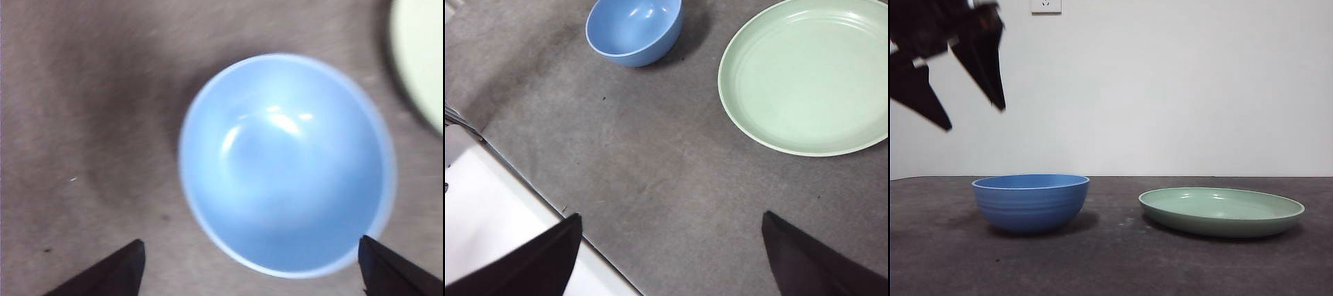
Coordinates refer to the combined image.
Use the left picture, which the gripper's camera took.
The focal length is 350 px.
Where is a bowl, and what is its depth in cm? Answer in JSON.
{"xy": [288, 163], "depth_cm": 26.6}
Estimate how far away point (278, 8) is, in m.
0.292
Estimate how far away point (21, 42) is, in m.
0.237
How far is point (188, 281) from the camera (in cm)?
24.2
